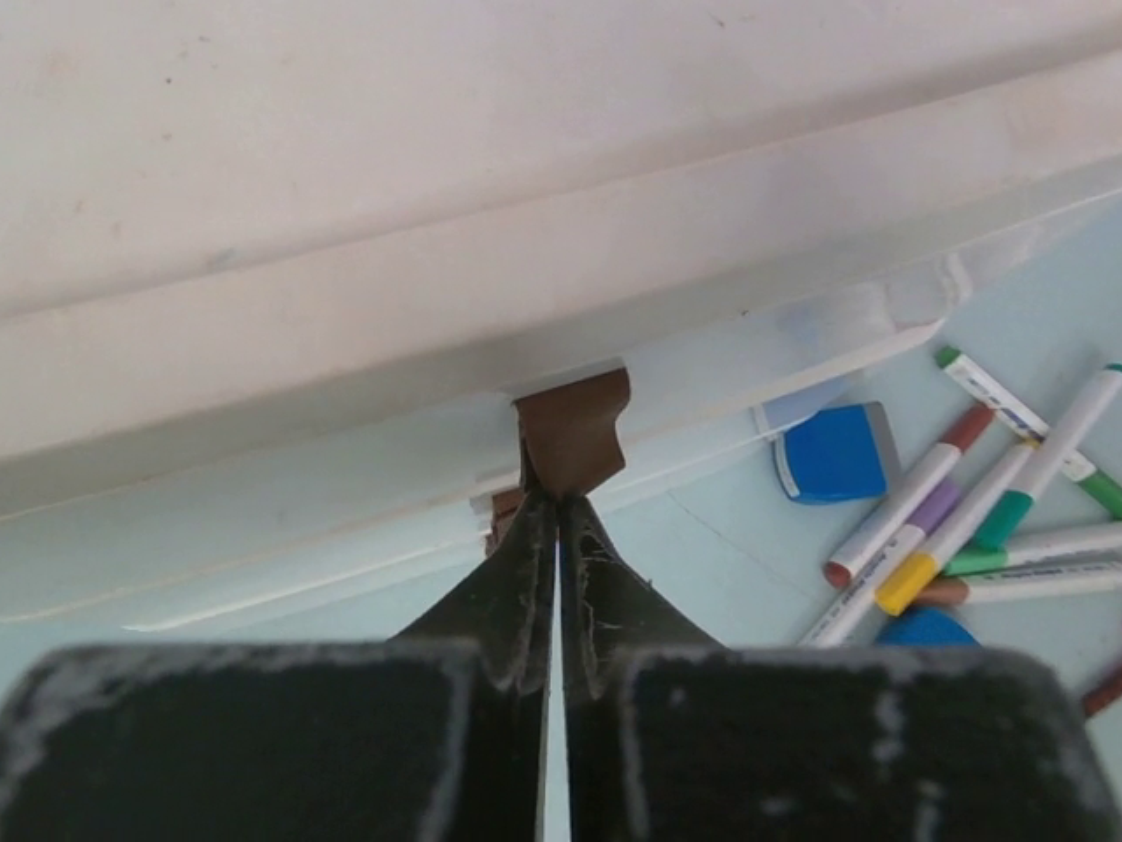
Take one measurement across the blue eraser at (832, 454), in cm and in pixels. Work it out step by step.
Actual size ≈ 5.6 cm
Opposite edges: (775, 463), (894, 446)
Size in the image = sqrt((894 - 775)^2 + (463 - 446)^2) = 120 px
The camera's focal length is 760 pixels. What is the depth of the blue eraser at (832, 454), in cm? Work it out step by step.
Depth = focal length * actual size / size in the image = 760 * 5.6 / 120 = 35.5 cm
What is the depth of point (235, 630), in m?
0.301
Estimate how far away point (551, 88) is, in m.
0.109
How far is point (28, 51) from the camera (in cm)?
9.8
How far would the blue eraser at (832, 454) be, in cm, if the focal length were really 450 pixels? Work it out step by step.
Depth = focal length * actual size / size in the image = 450 * 5.6 / 120 = 21.0 cm
